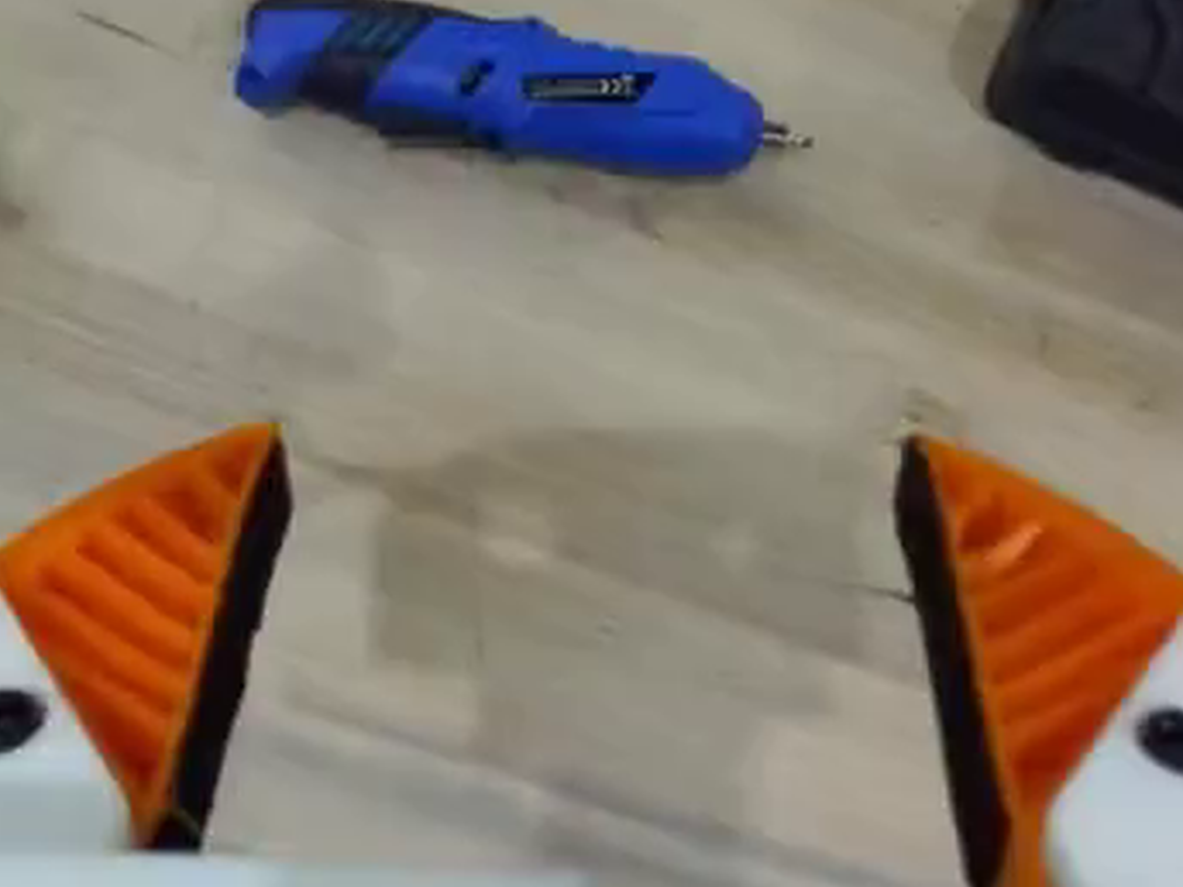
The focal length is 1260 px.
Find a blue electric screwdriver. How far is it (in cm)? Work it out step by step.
Pixel: (441, 77)
Opposite edges: (514, 153), (533, 23)
Span in the image = √((533 − 514)² + (153 − 23)²) = 131 px
Real span ≈ 5.0 cm
Distance = focal length × real span / span in the image = 1260 × 5.0 / 131 = 48.1 cm
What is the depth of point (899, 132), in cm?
54.0
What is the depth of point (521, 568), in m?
0.51
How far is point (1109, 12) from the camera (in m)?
0.49
